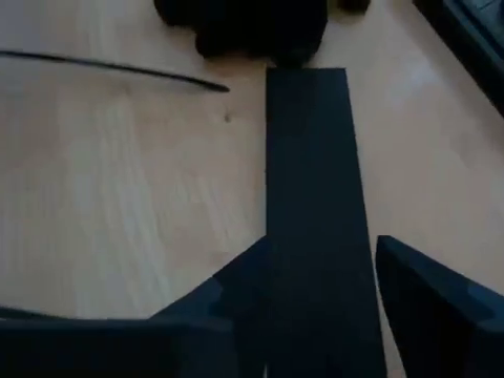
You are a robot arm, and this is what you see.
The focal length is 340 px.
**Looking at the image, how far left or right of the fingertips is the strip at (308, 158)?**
0.4 cm left.

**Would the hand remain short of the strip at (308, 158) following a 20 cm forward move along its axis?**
No.

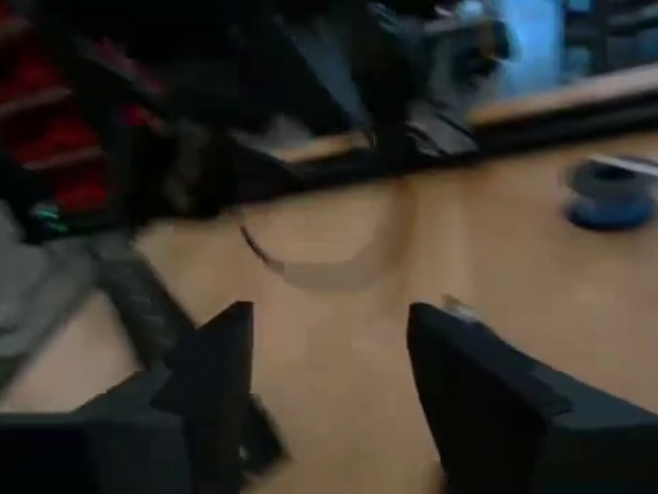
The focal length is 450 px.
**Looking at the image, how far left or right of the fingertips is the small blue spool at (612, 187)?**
23.9 cm right.

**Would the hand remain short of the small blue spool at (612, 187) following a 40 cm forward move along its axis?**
No.

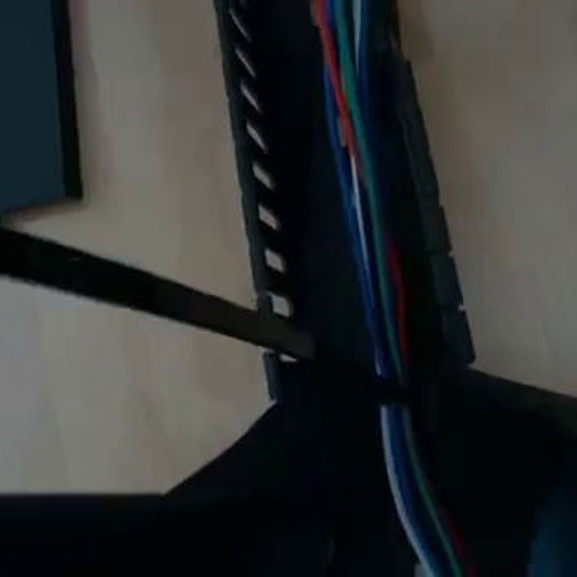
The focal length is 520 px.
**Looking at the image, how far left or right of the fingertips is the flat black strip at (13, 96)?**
14.5 cm left.

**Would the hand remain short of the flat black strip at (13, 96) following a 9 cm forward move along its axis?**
Yes.

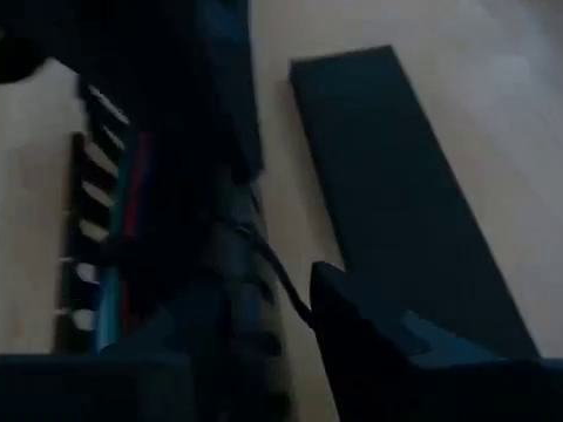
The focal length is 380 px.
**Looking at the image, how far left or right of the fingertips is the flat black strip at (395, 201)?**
5.5 cm right.

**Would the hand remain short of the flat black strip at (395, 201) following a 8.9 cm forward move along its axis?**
No.

